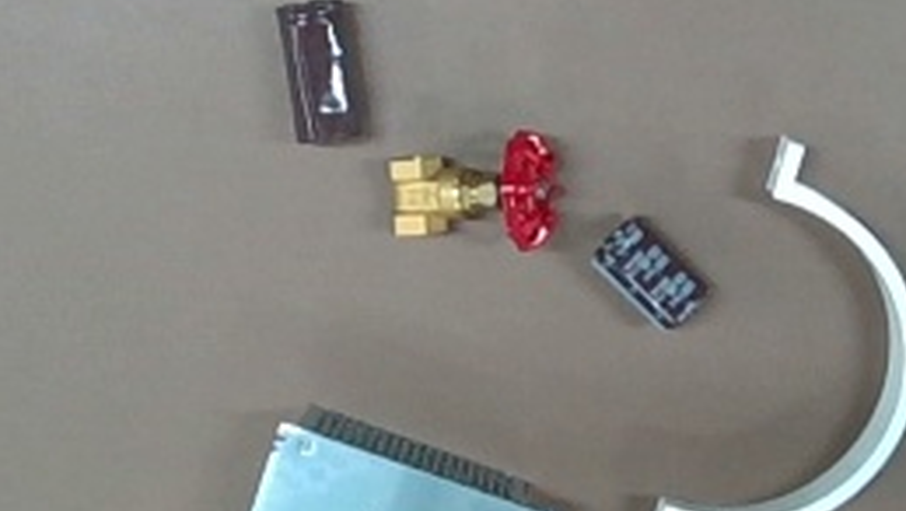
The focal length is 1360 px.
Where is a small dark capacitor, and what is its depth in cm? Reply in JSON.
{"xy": [655, 274], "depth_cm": 59.6}
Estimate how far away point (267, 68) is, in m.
0.617
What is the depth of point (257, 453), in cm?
64.0
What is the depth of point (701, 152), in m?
0.615
